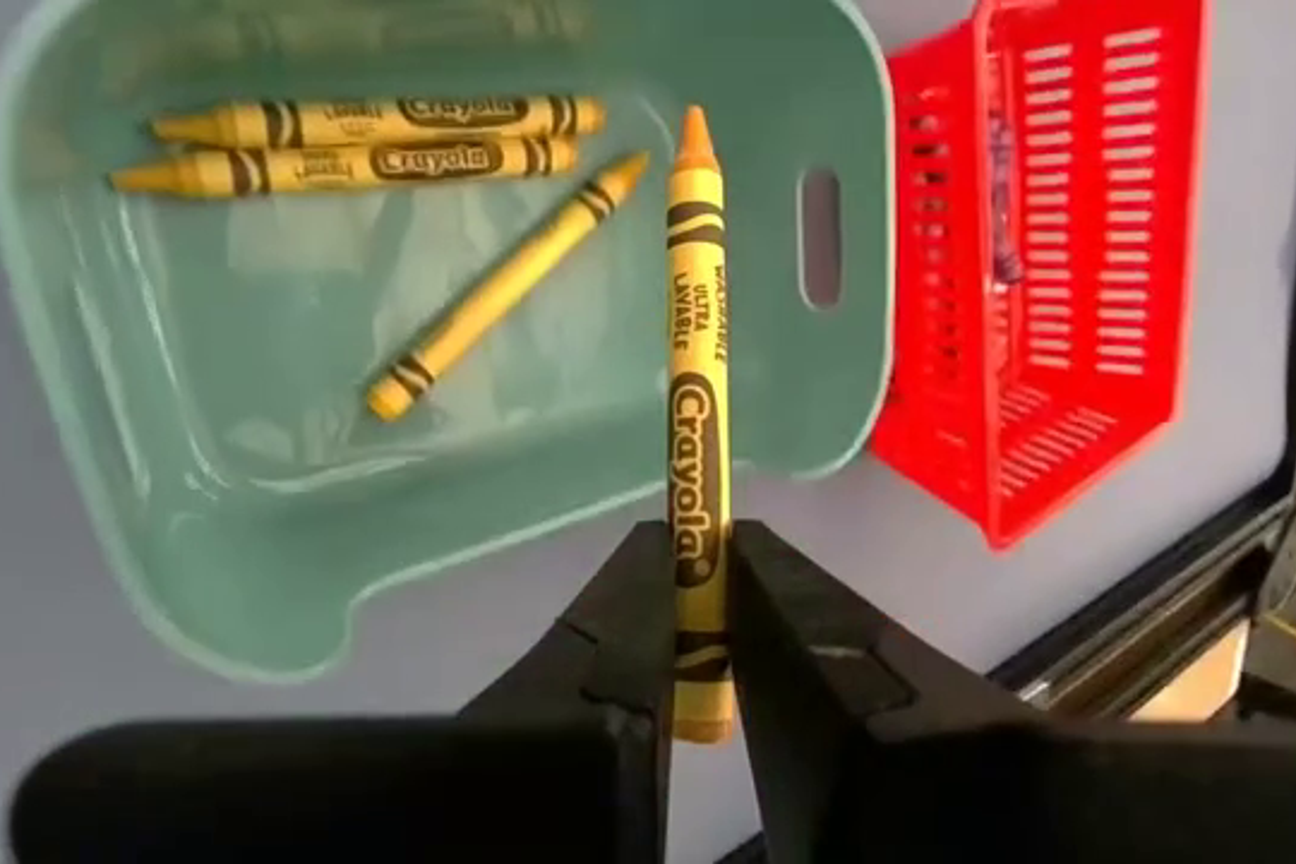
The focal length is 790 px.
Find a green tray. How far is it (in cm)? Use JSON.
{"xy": [157, 577], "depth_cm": 11.2}
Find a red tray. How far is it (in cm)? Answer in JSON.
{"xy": [1045, 265], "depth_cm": 29.4}
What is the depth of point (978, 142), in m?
0.190
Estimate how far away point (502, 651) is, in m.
0.213
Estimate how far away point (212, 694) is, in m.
0.173
